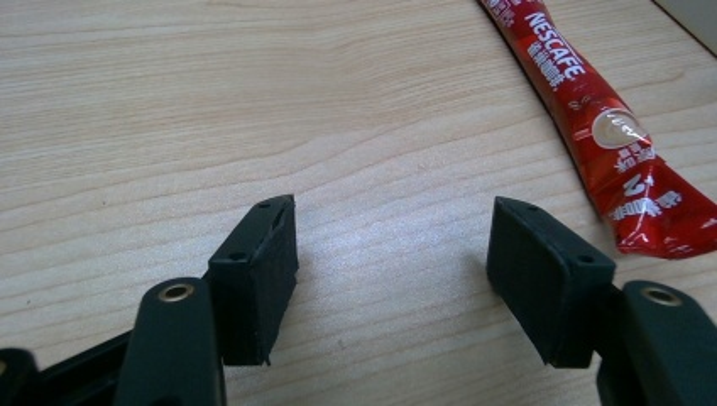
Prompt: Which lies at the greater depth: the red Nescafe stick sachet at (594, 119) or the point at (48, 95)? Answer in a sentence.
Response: Looking at the red Nescafe stick sachet at (594, 119) and the point at (48, 95), the one further back is the point at (48, 95).

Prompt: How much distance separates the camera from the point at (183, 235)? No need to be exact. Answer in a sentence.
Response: The camera is separated from the point at (183, 235) by 114 mm.

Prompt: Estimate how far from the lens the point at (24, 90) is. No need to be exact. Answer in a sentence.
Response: Along the camera's viewing axis, the point at (24, 90) is 145 mm out.

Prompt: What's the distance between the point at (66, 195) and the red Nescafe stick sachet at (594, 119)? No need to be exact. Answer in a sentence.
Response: The distance separating the point at (66, 195) and the red Nescafe stick sachet at (594, 119) is roughly 177 mm.

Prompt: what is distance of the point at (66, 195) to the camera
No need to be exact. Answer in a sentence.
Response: In camera coordinates, the point at (66, 195) has a depth of 121 mm.

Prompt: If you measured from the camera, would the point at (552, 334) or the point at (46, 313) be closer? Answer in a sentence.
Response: In the comparison between the point at (552, 334) and the point at (46, 313), the closer to the camera is the point at (552, 334).

